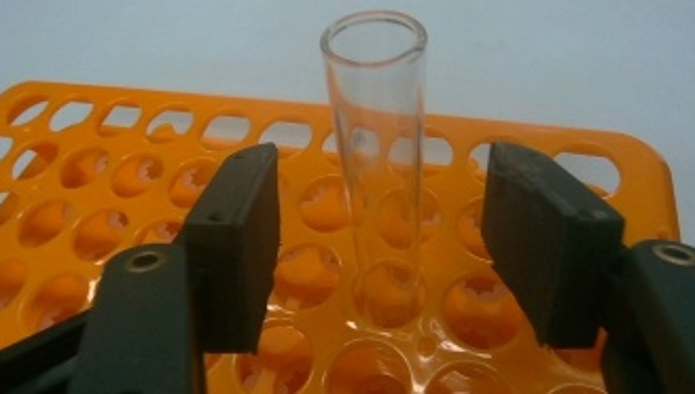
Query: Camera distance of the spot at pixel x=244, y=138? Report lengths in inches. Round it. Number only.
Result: 6
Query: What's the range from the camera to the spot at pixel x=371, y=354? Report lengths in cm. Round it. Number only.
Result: 11
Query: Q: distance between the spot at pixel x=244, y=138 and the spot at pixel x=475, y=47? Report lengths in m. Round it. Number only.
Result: 0.14
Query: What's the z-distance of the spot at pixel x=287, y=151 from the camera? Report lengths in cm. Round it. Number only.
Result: 15
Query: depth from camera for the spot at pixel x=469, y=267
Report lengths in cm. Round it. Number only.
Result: 11
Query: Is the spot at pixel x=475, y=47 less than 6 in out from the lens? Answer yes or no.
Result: No.
